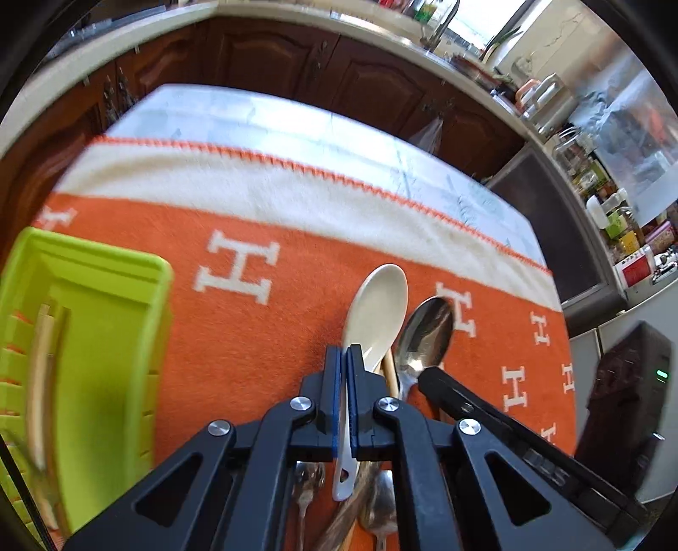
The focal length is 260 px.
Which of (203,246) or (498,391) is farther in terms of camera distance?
(498,391)

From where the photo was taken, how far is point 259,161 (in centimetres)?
19.5

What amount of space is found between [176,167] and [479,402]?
262mm

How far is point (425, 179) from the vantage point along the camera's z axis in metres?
0.286

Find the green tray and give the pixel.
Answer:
[106, 331]

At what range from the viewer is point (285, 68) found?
1.672 feet

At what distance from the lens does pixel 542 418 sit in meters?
0.199

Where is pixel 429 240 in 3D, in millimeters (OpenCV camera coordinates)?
(85, -44, 230)

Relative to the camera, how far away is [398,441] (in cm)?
6.4

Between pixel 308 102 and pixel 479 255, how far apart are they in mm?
668

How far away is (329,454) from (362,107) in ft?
2.722

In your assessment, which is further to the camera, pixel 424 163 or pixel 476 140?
pixel 476 140

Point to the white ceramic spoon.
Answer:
(375, 313)

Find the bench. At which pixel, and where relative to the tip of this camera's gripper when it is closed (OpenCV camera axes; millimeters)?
(296, 118), offset (-47, -229, 121)

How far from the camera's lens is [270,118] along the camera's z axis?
23.6 cm

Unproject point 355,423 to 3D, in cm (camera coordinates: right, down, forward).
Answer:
(0.6, 4.4, 7.6)

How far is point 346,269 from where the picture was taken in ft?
0.593

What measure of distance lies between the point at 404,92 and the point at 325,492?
863 millimetres

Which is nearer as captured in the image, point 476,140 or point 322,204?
point 322,204

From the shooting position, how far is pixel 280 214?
0.590ft
